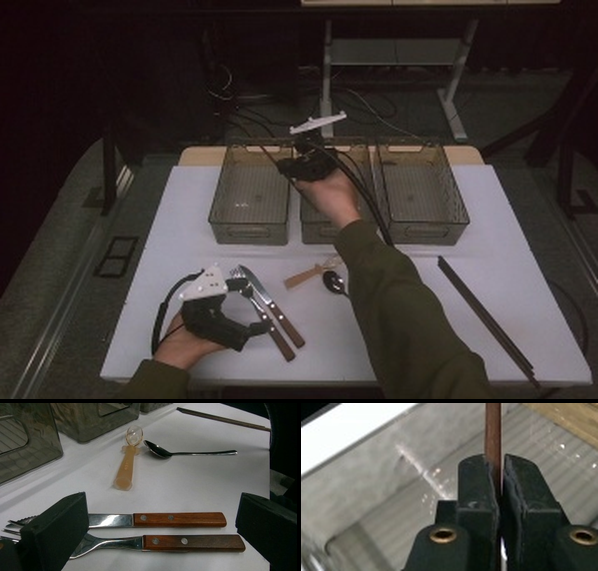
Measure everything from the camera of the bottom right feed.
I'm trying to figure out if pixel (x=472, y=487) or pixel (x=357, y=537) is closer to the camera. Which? Pixel (x=472, y=487)
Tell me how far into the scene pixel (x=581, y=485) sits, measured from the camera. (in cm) About 28.2 centimetres
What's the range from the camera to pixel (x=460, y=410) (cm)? About 29.4 centimetres
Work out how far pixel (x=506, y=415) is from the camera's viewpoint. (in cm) About 33.8 centimetres
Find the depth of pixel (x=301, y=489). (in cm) About 23.9 centimetres
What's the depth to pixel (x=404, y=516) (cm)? About 29.1 centimetres
